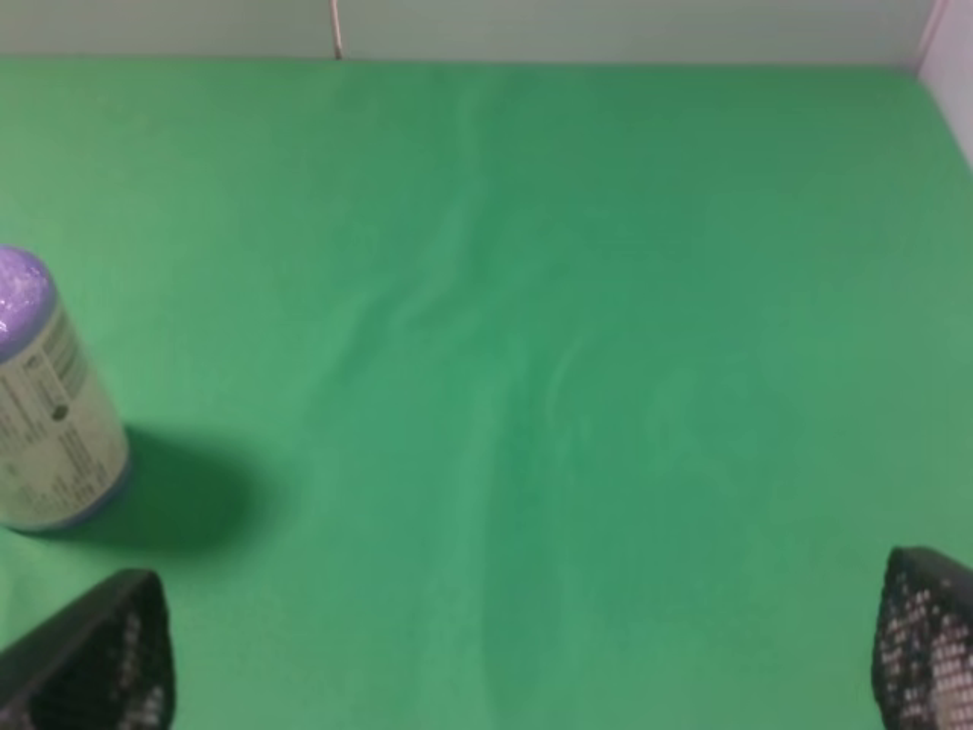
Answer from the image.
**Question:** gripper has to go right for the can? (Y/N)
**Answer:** N

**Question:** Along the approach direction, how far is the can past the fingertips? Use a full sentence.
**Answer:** The approach depth from the fingertips to the can is about 225 mm.

